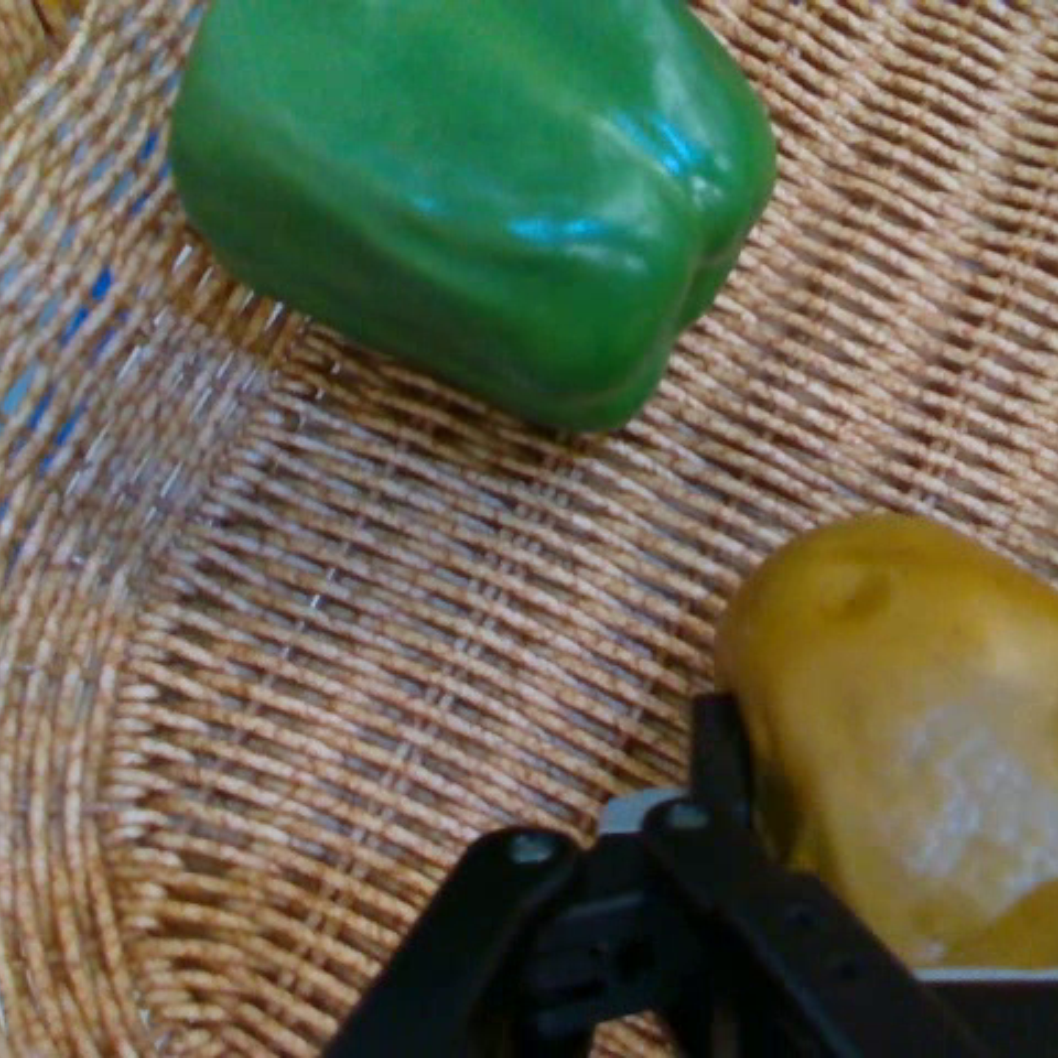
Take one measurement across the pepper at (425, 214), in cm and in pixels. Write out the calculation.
Real size ≈ 8.4 cm
Edges: (188, 214), (759, 214)
Size in the image = 759 - 188 = 571 px
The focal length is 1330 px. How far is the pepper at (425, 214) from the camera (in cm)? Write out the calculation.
Distance from the camera = focal length * real size / size in the image = 1330 * 8.4 / 571 = 19.6 cm
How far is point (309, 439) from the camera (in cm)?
23.4
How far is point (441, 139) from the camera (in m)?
0.180
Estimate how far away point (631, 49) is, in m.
0.190
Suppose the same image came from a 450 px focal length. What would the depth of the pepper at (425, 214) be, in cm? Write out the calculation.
Distance from the camera = focal length * real size / size in the image = 450 * 8.4 / 571 = 6.6 cm
